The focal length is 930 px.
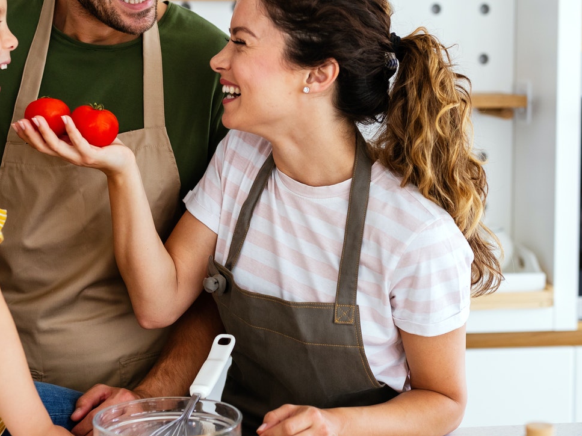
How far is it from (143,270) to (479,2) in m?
2.00

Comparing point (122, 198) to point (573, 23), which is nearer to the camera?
point (122, 198)

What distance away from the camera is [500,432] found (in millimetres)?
1404

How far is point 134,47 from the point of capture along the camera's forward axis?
1631 millimetres

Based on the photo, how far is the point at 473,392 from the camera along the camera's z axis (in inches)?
105

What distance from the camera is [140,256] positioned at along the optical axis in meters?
1.44

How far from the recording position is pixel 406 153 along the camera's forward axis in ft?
4.74

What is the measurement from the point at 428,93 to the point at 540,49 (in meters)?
1.52

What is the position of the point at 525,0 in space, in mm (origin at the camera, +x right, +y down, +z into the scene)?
(758, -706, 2976)

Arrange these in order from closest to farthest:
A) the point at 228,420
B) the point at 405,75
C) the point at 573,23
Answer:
the point at 228,420, the point at 405,75, the point at 573,23

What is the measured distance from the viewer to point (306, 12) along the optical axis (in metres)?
1.44

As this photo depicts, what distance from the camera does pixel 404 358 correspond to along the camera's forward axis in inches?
57.0

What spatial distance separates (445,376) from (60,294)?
648 millimetres

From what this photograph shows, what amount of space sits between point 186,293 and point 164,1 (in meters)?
0.58

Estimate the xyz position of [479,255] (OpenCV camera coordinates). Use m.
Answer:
(0.31, 0.06, 1.53)

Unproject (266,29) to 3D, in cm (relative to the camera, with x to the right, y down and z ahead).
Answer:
(-4, -30, 145)

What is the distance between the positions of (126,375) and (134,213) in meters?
0.35

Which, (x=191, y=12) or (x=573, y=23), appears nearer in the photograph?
(x=191, y=12)

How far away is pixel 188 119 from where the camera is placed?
164 centimetres

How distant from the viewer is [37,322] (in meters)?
1.55

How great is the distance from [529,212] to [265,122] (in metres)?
1.73

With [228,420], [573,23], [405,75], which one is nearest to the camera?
[228,420]

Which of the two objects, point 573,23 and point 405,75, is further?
point 573,23
